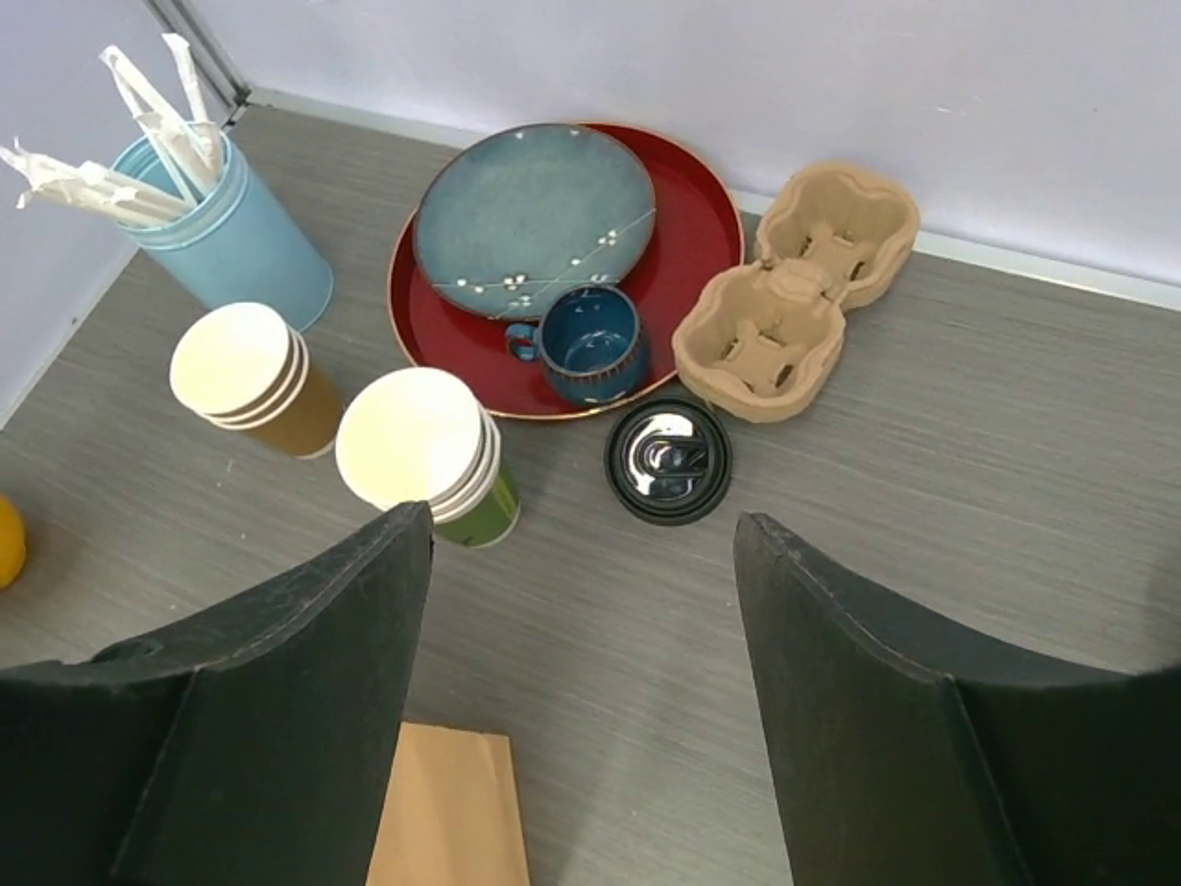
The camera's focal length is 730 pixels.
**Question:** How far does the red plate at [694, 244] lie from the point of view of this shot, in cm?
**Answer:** 61.2 cm

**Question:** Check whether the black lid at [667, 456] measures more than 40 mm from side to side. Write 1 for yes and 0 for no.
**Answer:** 1

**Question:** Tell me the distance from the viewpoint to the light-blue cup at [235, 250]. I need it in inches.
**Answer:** 21.3 in

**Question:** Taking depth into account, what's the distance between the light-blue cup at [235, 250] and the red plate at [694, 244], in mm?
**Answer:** 364 mm

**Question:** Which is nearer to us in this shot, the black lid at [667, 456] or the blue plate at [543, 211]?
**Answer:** the black lid

